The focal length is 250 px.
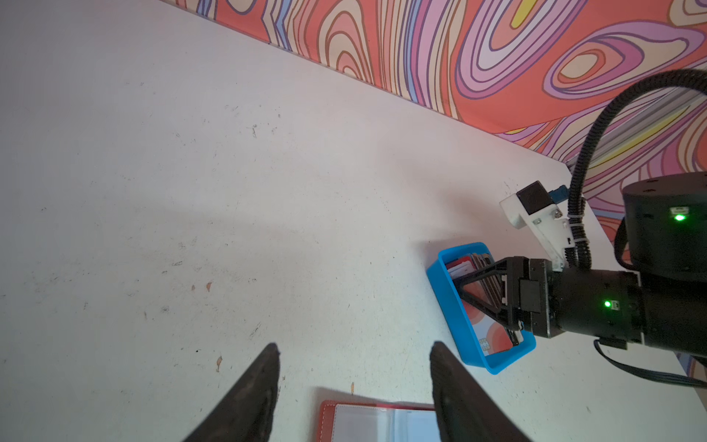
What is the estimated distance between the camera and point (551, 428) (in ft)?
0.974

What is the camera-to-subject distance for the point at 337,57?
0.502 m

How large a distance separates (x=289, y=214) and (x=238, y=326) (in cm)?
12.4

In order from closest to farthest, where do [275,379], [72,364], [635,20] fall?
[275,379], [72,364], [635,20]

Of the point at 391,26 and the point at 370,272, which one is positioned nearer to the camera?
the point at 370,272

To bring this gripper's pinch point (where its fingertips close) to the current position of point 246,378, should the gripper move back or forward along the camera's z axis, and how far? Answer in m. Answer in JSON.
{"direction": "back", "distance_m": 0.020}

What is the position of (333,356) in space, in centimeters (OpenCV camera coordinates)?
(-2.2, 12.9, 24.5)

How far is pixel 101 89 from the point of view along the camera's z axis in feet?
0.933

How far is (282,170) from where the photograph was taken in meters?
0.326

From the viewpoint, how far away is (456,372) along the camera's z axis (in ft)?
0.247

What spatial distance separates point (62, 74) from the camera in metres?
0.276

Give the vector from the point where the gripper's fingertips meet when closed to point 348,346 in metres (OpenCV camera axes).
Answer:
(-0.007, 0.073, 0.160)

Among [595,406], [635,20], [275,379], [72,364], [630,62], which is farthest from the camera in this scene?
[630,62]

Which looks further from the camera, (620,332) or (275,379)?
(620,332)

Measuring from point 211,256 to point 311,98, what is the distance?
11.52 inches

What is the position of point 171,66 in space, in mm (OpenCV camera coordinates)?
(-254, -193, 339)

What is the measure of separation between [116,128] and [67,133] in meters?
0.037

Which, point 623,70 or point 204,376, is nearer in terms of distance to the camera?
point 204,376

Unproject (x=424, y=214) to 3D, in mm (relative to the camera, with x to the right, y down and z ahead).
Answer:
(106, -3, 388)

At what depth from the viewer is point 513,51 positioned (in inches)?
19.79

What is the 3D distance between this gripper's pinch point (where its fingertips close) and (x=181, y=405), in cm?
18.4

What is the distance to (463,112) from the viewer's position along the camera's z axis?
1.992ft

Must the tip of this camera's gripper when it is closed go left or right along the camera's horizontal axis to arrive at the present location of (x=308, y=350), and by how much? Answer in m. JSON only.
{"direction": "left", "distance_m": 0.046}

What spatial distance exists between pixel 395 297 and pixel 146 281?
24.9cm

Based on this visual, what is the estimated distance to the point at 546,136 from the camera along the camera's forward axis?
0.665 m

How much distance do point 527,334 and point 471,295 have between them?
0.275 ft

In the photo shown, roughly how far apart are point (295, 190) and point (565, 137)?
0.751 metres
